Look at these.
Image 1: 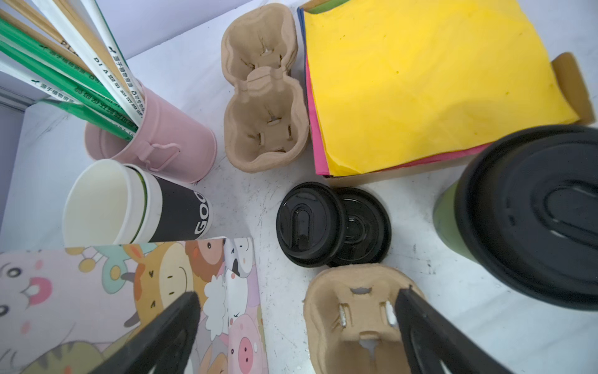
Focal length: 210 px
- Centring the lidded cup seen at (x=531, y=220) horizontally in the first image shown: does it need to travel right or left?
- left
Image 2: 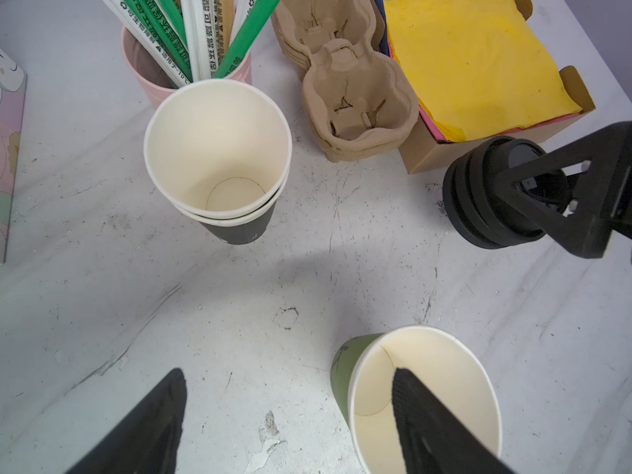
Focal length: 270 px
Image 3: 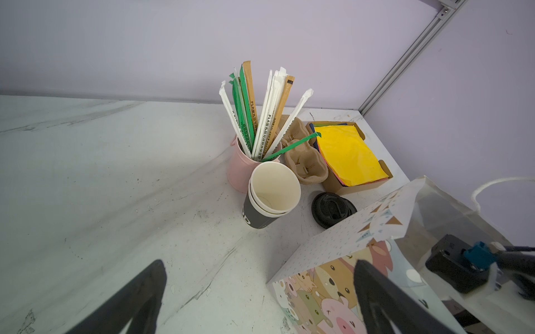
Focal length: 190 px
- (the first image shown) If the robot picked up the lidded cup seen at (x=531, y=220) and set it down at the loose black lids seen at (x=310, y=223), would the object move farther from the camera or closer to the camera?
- farther
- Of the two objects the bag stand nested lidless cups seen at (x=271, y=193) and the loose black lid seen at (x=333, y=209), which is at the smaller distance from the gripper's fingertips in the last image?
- the bag stand nested lidless cups
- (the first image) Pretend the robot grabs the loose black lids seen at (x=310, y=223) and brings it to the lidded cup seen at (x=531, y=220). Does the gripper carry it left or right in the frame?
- right
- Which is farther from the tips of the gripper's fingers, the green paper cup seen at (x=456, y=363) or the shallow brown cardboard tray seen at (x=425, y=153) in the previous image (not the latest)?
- the shallow brown cardboard tray
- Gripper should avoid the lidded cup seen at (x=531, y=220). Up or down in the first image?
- down
